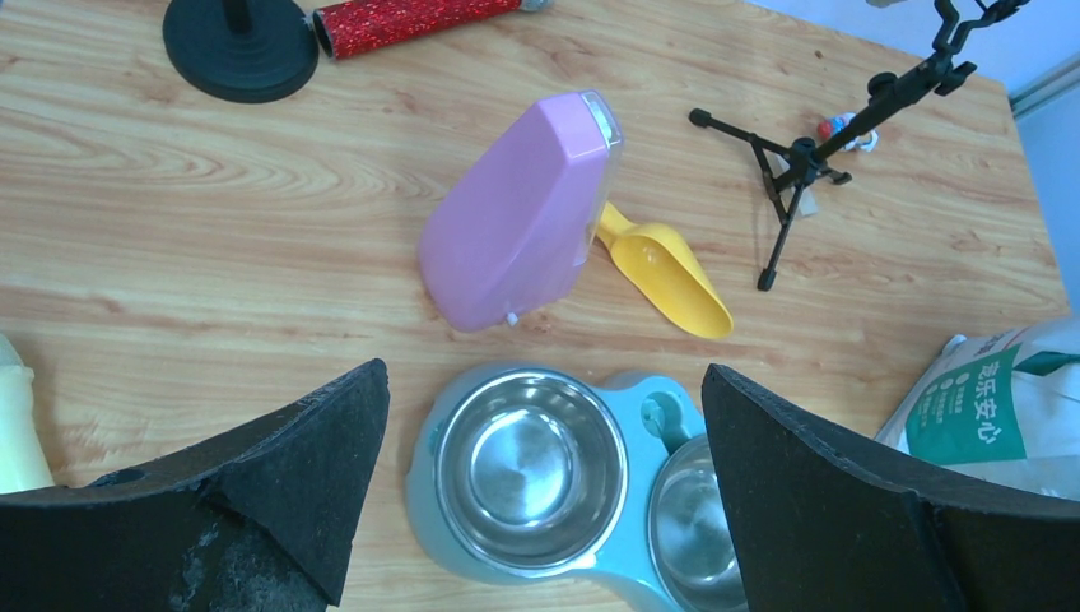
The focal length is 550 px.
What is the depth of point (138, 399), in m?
0.35
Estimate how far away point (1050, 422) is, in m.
0.40
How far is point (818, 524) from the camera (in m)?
0.09
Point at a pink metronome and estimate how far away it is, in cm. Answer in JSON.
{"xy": [511, 223], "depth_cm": 32.0}
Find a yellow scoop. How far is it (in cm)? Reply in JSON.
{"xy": [650, 251], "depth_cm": 45.5}
